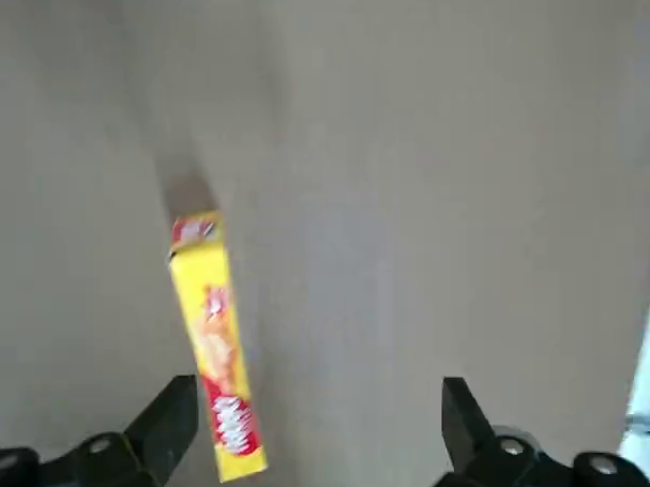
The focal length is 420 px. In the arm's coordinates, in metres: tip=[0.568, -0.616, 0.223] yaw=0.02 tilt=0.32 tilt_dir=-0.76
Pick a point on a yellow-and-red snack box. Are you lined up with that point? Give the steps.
Yellow-and-red snack box: at (198, 256)
Spot straight below the gripper: (278, 220)
Offset right in the image ≈ -0.058 m
Offset up in the image ≈ 0.004 m
Image right, in the arm's axes = (cos(yaw), sin(yaw)) = (cos(0.02), sin(0.02)) = (1.000, 0.020)
Image up, in the arm's axes = (-sin(yaw), cos(yaw)) = (-0.020, 1.000)
Move = offset right × image right + offset up × image up = -0.058 × (1.000, 0.020) + 0.004 × (-0.020, 1.000) = (-0.058, 0.003) m
New position = tip + move = (0.568, -0.616) + (-0.058, 0.003) = (0.510, -0.613) m
Length of the move = √((-0.058)² + 0.003²) = 0.058 m
Lined up (within 0.02 m)? 0.058 ≥ 0.02, so no
